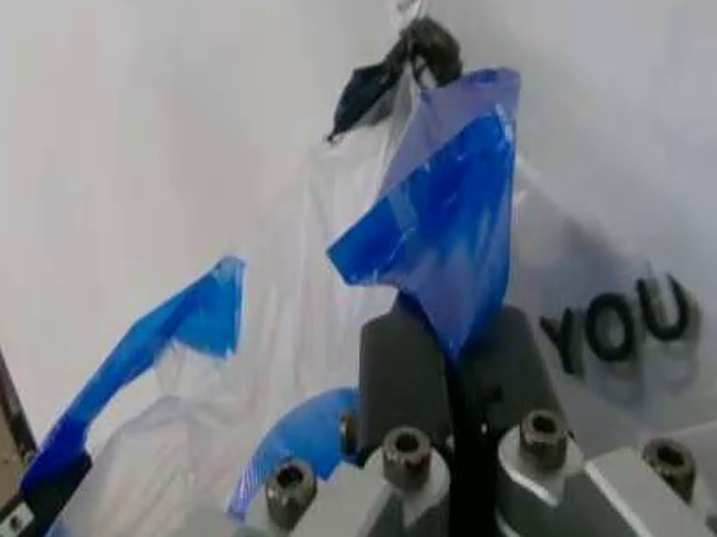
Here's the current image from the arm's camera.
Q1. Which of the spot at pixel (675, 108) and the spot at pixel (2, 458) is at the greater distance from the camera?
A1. spot at pixel (2, 458)

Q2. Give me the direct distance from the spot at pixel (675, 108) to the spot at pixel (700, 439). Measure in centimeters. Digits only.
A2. 14.4

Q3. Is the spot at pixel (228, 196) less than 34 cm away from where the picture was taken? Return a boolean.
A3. False

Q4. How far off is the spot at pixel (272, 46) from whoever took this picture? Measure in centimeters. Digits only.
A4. 47.1

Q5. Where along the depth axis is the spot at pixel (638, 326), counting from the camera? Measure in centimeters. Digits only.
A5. 32.7

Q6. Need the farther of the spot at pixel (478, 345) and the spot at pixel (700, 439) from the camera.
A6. spot at pixel (700, 439)

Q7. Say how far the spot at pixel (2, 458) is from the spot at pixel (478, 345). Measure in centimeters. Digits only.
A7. 226.0

